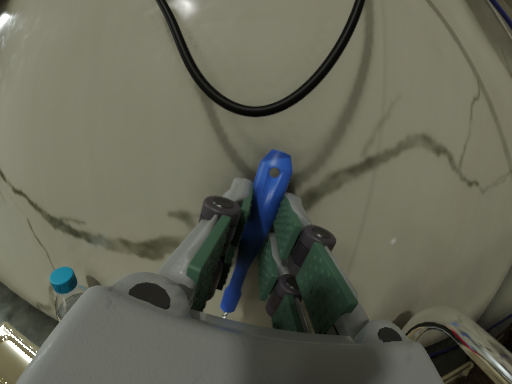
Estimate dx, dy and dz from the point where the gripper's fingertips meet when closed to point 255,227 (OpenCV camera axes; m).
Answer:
(0.000, -0.004, 0.003)

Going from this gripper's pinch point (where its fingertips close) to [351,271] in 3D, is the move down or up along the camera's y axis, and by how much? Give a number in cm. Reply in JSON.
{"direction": "down", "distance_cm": 4.9}

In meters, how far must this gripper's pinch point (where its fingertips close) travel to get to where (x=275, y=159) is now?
0.045

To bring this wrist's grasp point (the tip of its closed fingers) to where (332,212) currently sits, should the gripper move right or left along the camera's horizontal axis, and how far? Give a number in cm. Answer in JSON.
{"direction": "right", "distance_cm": 6.0}

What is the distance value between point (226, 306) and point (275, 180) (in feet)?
0.312

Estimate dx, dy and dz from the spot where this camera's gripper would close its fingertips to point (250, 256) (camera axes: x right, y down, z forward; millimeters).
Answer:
(-3, 16, 7)

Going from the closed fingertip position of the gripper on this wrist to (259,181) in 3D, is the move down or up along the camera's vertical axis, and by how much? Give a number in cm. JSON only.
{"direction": "up", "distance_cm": 3.1}

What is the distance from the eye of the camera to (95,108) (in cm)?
13.6

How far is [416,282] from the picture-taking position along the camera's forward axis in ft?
0.623

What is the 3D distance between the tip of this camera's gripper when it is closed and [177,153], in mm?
80

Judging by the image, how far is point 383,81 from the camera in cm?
13.0

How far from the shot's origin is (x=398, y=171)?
151 millimetres

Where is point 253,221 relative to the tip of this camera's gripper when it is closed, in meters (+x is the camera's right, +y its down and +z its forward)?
(-0.001, -0.007, 0.003)

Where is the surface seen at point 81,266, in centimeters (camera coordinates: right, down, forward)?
(-20.5, 8.7, 18.7)

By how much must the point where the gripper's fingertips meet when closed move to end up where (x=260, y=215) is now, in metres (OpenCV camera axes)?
(0.003, -0.011, 0.001)

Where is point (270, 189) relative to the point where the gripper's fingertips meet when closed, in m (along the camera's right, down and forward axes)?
(0.009, -0.026, -0.001)

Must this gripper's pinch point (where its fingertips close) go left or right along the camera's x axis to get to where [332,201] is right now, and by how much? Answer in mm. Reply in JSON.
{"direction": "right", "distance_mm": 59}

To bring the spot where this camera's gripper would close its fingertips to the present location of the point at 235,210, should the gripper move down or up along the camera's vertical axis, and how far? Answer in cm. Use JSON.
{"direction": "up", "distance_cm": 1.8}

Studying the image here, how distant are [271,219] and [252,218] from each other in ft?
0.037
